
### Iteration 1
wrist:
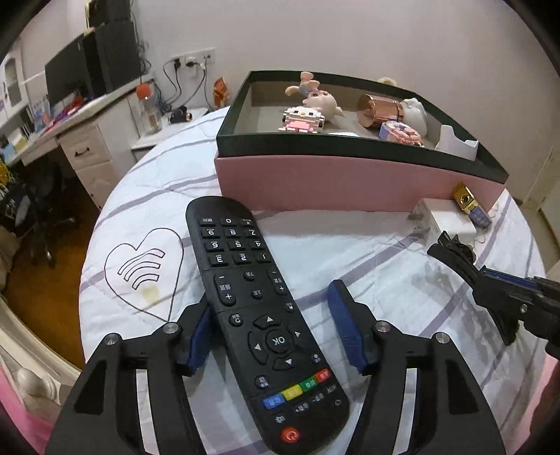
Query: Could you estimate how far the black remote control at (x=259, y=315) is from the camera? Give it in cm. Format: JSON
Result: {"result_cm": 9.0}
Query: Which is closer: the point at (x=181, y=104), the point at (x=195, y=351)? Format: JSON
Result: {"result": "point at (x=195, y=351)"}
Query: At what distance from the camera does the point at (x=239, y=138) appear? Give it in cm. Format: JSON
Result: {"result_cm": 11.4}

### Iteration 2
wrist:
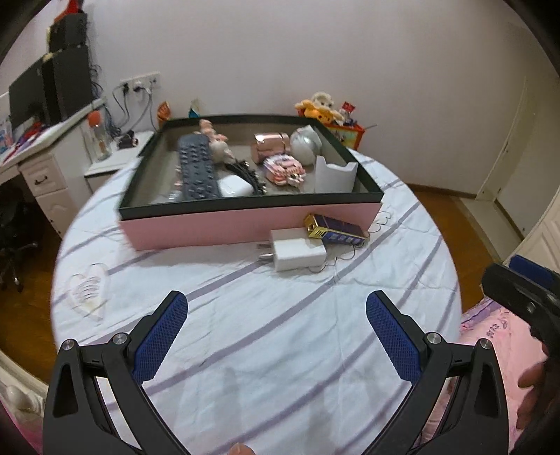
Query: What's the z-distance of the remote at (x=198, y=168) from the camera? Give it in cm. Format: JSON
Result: {"result_cm": 24.4}
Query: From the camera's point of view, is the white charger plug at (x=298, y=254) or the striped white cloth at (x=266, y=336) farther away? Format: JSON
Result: {"result": "white charger plug"}
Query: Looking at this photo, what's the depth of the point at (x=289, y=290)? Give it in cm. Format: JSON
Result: {"result_cm": 19.5}
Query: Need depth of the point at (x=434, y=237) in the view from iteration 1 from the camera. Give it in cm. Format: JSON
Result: {"result_cm": 12.9}
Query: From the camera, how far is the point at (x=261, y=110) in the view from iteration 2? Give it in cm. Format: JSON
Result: {"result_cm": 108.1}
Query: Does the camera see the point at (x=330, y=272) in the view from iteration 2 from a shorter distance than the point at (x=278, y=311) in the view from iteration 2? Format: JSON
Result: {"result": false}
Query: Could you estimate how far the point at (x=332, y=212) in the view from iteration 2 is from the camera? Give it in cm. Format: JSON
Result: {"result_cm": 22.2}
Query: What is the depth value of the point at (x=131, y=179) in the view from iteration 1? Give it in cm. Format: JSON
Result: {"result_cm": 18.1}
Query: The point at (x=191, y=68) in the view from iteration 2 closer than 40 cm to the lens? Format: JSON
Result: {"result": false}
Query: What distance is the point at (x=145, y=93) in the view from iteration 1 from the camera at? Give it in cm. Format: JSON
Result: {"result_cm": 69.1}
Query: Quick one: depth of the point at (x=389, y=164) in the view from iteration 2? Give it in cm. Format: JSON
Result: {"result_cm": 148.0}
